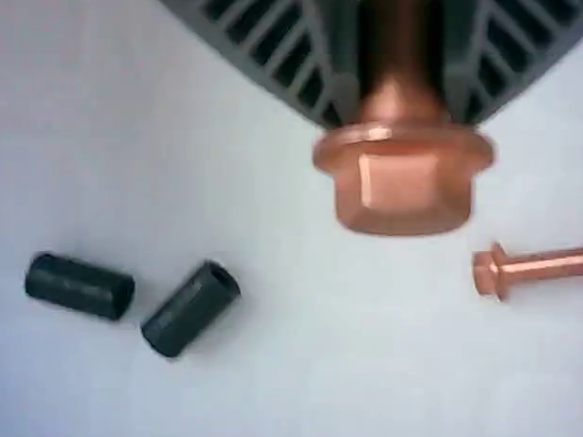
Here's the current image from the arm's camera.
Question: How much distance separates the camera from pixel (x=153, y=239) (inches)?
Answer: Close to 11.6in.

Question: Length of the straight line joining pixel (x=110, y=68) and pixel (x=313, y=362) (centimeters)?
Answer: They're about 25.0cm apart.

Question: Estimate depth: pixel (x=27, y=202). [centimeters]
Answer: The camera is 28.2cm from pixel (x=27, y=202).

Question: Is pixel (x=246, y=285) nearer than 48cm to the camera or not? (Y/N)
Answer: Y.

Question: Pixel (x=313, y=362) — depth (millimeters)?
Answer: About 309mm.

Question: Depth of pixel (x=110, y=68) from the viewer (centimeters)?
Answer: Close to 29.5cm.

